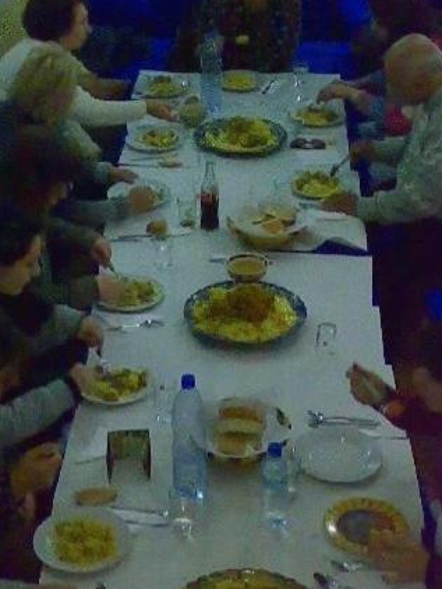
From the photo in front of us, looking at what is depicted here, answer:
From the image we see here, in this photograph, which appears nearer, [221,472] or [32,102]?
[221,472]

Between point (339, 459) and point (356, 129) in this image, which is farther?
point (356, 129)

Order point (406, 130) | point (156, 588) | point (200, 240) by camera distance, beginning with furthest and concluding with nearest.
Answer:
point (406, 130), point (200, 240), point (156, 588)

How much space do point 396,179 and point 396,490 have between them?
210cm

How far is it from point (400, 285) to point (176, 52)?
84.9 inches

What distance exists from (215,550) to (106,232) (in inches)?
75.8

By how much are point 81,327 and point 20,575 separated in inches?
36.0

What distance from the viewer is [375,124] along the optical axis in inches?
256

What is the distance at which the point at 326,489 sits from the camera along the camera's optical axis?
3714 mm

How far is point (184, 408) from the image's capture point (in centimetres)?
380

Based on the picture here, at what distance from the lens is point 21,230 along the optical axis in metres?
4.01

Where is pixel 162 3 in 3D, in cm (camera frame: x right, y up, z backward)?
(-46, 228, -989)

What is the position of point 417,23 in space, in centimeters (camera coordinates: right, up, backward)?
(93, 128, -598)

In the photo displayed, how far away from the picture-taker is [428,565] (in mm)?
3388

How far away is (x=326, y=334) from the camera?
4.36m

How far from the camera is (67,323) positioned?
4440 millimetres

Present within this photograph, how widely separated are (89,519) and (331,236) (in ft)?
6.35

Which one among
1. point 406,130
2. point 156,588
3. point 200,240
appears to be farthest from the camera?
point 406,130

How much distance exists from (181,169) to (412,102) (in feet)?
3.47

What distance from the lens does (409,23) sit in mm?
5971

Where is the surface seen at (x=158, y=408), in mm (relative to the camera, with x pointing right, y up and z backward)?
(-195, -350, -4023)

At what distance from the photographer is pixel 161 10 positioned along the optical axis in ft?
32.6

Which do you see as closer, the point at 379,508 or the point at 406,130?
the point at 379,508
